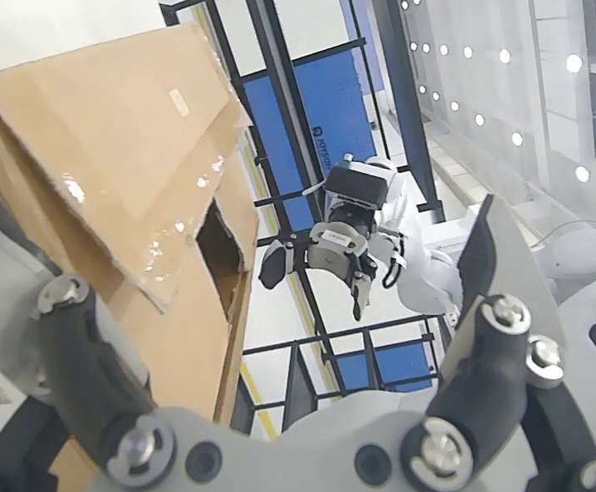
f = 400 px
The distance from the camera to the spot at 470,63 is 5.91 m.
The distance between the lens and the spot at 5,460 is 0.08 m.
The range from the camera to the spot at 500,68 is 5.59 m.
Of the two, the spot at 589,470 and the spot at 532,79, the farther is the spot at 532,79.
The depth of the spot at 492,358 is 0.08 m.
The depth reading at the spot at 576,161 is 5.26 m.
